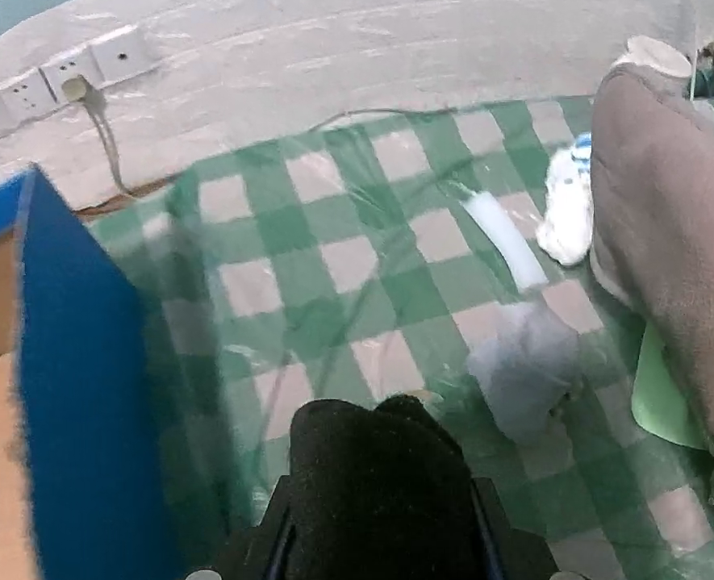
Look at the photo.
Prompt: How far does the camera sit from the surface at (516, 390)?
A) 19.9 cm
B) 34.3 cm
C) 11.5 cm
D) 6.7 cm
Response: A) 19.9 cm

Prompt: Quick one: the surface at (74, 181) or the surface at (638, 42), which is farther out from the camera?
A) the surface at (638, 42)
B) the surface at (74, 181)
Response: B) the surface at (74, 181)

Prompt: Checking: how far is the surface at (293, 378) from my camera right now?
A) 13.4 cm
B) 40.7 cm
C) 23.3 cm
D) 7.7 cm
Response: C) 23.3 cm

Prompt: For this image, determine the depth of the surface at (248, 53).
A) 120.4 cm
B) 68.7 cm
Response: B) 68.7 cm

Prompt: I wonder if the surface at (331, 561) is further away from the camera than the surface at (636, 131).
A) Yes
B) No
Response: B) No

